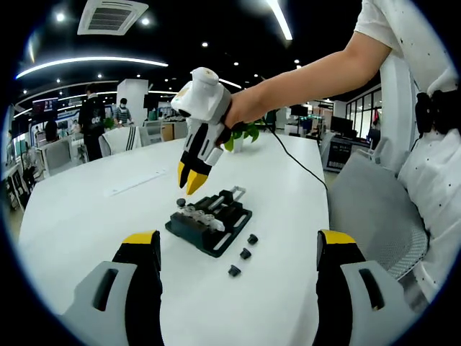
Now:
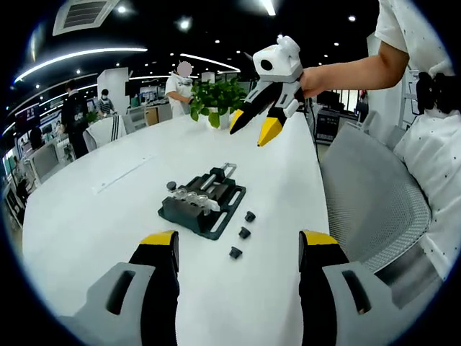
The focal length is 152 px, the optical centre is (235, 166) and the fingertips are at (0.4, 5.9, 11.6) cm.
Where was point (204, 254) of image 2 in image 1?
[205, 269]
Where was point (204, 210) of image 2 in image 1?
[209, 229]
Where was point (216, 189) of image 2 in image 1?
[223, 211]
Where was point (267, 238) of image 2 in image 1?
[268, 260]
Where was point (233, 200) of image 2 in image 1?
[238, 222]
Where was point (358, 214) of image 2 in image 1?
[359, 241]
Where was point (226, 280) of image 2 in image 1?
[223, 295]
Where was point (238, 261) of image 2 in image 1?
[236, 279]
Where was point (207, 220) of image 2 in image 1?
[211, 238]
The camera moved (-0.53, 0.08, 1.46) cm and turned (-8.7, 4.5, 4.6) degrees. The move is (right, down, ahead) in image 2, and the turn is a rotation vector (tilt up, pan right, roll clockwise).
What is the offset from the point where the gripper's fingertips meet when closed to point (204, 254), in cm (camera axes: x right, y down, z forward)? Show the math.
Match in image 1: (205, 269)
Lens distortion: too large to triangulate
Estimated depth ≈ 20.3 cm
Right of the camera ≈ -4.8 cm
Down from the camera ≈ 13.4 cm
Offset = (right, down, depth) - fingertips = (-4.8, 13.4, 20.3) - (0.4, 5.9, 11.6) = (-5.2, 7.5, 8.7) cm
Between the fingers? no
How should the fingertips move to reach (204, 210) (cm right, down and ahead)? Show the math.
Match in image 1: (209, 229)
Lens distortion: small
With the camera's turn undone = (209, 229) rotated by (8.7, -4.5, -4.6) degrees = (202, 206)
Parallax in y = 206 - 210 = -4 px, too small to triangulate
Estimated depth ≈ 23.9 cm
Right of the camera ≈ -5.1 cm
Down from the camera ≈ 7.2 cm
Offset = (right, down, depth) - fingertips = (-5.1, 7.2, 23.9) - (0.4, 5.9, 11.6) = (-5.5, 1.3, 12.3) cm
Between the fingers? no
